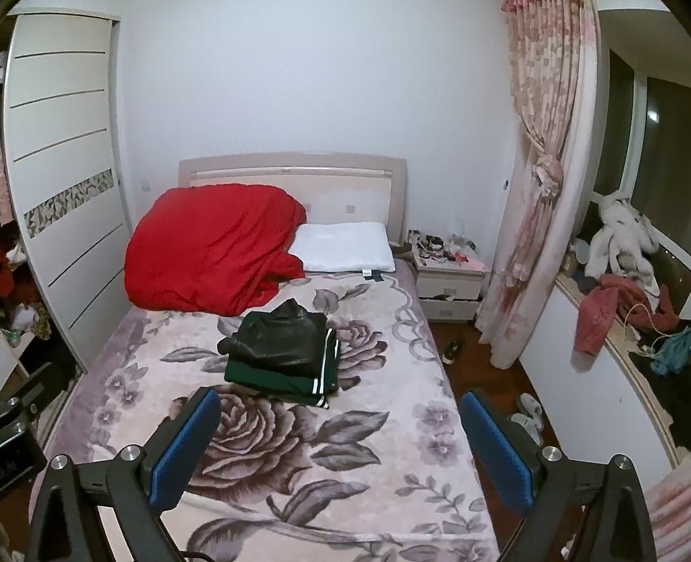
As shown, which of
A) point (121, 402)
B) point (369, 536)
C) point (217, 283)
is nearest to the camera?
point (369, 536)

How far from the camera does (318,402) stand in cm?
93.7

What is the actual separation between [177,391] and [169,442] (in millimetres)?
1012

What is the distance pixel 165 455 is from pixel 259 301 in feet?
4.332

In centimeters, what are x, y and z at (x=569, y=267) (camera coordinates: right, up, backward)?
(144.7, 12.8, -147.9)

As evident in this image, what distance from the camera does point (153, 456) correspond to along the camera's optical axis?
94mm

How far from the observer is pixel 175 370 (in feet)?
3.187

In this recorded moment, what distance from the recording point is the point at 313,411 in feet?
3.026

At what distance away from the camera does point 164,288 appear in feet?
4.143

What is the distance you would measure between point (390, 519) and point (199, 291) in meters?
1.238

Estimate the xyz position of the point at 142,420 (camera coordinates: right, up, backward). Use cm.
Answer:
(-73.3, -47.4, -76.2)

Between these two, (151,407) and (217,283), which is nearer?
(151,407)

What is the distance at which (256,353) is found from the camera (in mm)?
926

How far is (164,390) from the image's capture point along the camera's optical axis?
34.78 inches

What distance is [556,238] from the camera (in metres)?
1.373

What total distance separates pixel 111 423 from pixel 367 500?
3.129 feet

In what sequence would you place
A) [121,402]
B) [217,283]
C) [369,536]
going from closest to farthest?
[369,536]
[121,402]
[217,283]

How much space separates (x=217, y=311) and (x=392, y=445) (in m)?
0.961

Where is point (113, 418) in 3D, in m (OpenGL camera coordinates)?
(-0.876, -0.483, -0.736)

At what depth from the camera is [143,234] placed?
133.2cm

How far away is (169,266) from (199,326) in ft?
1.294

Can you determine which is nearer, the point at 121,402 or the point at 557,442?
the point at 121,402

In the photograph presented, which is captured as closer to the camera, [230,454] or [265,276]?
[230,454]
